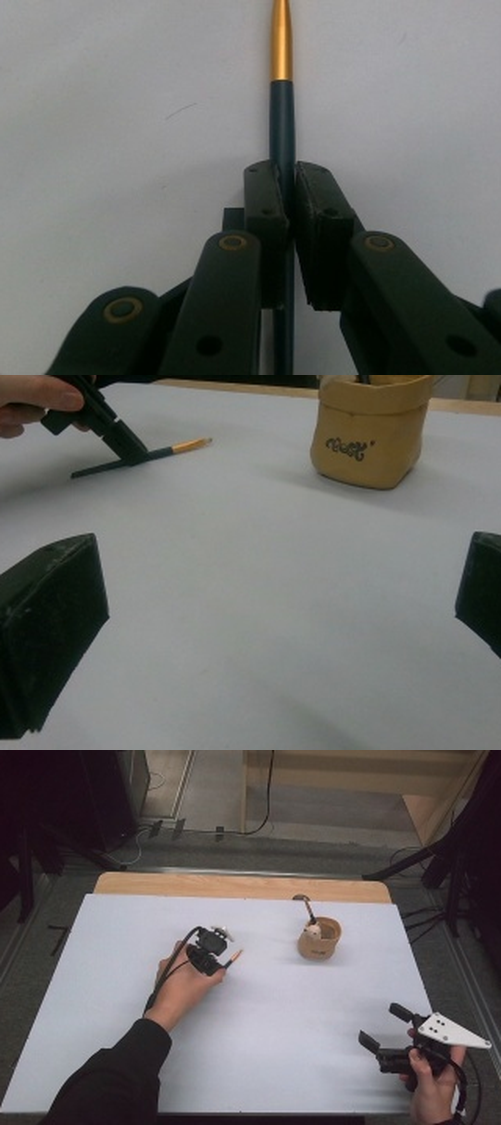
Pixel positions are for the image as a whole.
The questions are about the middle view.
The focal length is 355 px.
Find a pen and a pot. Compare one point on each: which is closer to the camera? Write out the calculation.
Pen: pixel (173, 449), depth: about 37.6 cm
Pot: pixel (371, 426), depth: about 24.2 cm
Depths: 24.2 < 37.6
Closer to the camera: pot
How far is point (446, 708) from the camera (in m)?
0.139
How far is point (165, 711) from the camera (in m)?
0.158
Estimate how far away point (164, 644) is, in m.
0.186
